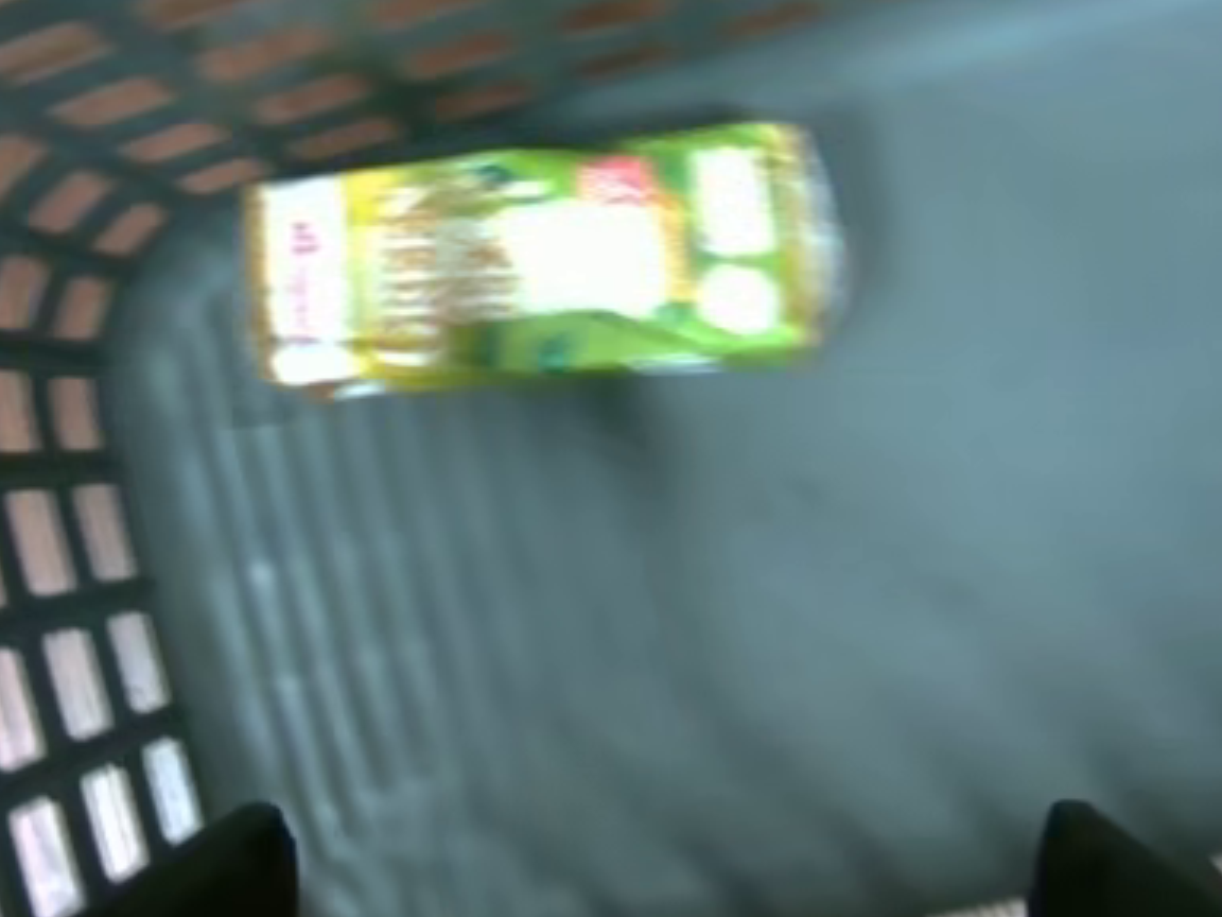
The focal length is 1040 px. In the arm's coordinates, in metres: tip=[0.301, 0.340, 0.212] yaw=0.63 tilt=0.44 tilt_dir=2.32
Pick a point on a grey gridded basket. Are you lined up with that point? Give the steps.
Grey gridded basket: pixel (663, 657)
Spot straight below the gripper: (679, 607)
Error right in the image ~ -0.004 m
Error up in the image ~ -0.013 m
Image right, in the arm's axes = (cos(yaw), sin(yaw)) = (cos(0.63), sin(0.63)) = (0.808, 0.589)
Image up, in the arm's axes = (-sin(yaw), cos(yaw)) = (-0.589, 0.808)
Move = error right * image right + error up * image up = -0.004 * (0.808, 0.589) + (-0.013) * (-0.589, 0.808) = (0.004, -0.013) m
New position = tip + move = (0.301, 0.340) + (0.004, -0.013) = (0.305, 0.327) m
Length of the move = sqrt(0.004**2 + (-0.013)**2) = 0.014 m
Lined up (within 0.02 m)? 0.014 < 0.02, so yes
